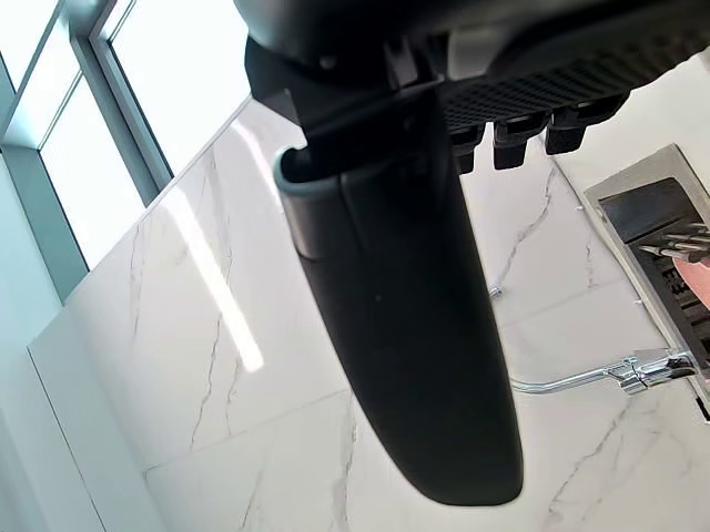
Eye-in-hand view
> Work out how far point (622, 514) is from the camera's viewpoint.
Approximately 50.1 centimeters
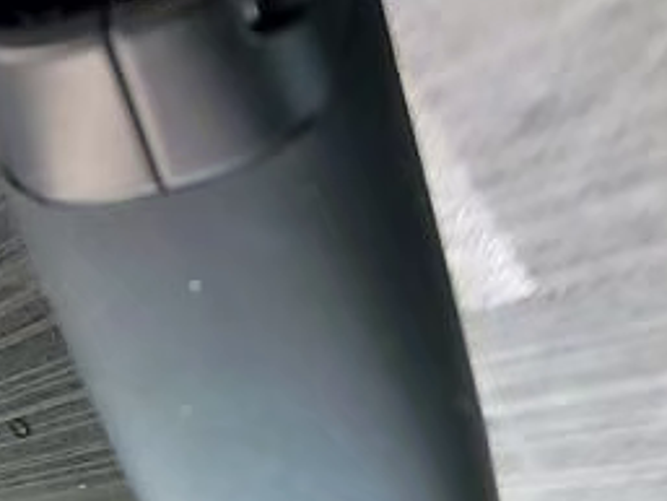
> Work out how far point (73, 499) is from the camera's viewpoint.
Approximately 100.2 centimeters
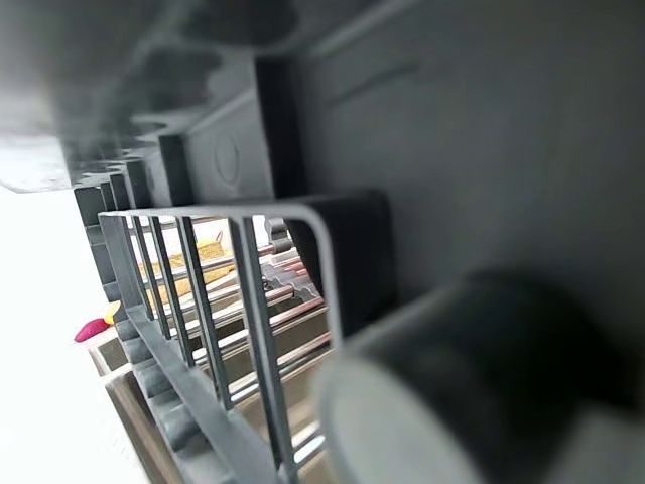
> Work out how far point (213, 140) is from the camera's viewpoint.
Approximately 9.0 centimeters
